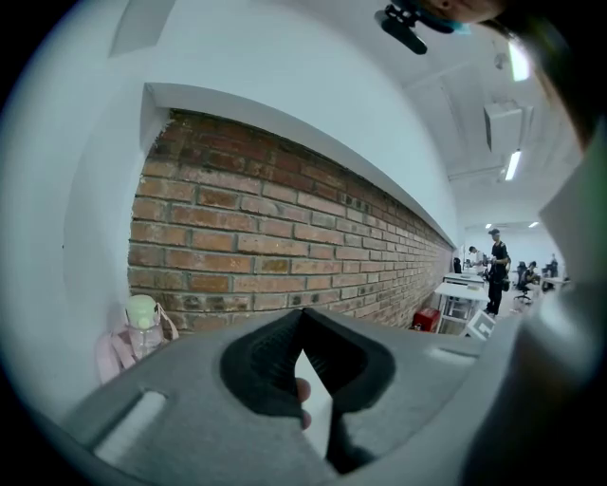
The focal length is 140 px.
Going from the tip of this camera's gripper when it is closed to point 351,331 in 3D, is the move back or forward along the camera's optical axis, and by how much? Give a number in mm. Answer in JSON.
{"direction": "back", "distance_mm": 42}

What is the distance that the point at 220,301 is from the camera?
34.8 cm

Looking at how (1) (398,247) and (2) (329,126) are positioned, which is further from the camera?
(1) (398,247)

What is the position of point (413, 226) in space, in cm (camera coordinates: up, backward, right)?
(11.5, -101.2, 90.9)

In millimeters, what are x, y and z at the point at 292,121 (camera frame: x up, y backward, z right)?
(317, -318, -28)

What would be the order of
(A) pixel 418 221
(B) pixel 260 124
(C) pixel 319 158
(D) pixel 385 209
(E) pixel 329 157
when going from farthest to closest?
(A) pixel 418 221
(D) pixel 385 209
(C) pixel 319 158
(E) pixel 329 157
(B) pixel 260 124

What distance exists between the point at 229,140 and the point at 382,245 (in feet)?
2.776

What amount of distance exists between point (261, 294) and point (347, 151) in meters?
0.537

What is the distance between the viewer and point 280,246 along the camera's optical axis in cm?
44.3

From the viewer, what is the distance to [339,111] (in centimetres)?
37.9

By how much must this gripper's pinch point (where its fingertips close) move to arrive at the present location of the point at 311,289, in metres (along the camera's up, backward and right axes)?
(-0.127, -0.391, 0.022)

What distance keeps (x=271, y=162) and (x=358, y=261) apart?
0.544 metres

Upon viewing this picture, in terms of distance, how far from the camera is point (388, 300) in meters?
0.802

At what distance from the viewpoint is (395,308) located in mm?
866

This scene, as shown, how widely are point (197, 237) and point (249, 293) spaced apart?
21.3 cm

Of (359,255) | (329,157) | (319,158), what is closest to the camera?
(329,157)

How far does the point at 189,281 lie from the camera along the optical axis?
1.012ft

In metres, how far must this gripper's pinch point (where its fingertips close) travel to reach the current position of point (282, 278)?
0.349

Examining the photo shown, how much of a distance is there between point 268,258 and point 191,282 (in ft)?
0.744

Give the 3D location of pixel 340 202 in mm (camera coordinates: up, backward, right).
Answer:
(157, -574, 153)

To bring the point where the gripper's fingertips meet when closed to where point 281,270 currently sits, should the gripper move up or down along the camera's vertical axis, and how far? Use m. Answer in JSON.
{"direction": "down", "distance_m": 0.041}

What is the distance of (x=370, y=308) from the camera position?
2.280 feet

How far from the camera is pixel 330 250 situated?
54.7cm

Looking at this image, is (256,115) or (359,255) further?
(359,255)

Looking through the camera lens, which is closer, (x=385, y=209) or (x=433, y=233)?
(x=385, y=209)

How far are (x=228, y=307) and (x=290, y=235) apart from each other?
28.7cm

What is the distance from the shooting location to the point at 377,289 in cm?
72.7
